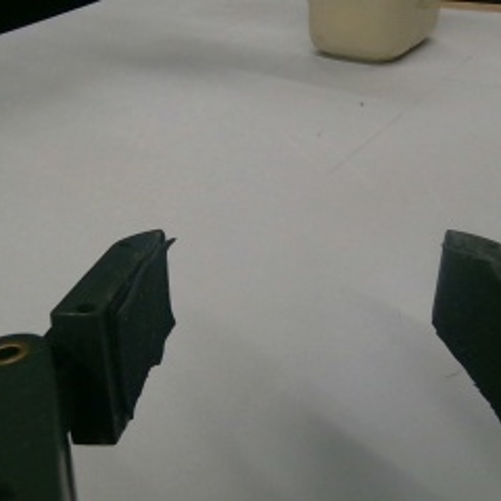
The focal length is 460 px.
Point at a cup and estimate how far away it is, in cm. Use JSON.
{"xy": [372, 26], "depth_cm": 30.7}
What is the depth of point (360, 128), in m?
0.259
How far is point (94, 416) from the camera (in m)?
0.071
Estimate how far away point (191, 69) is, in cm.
36.3
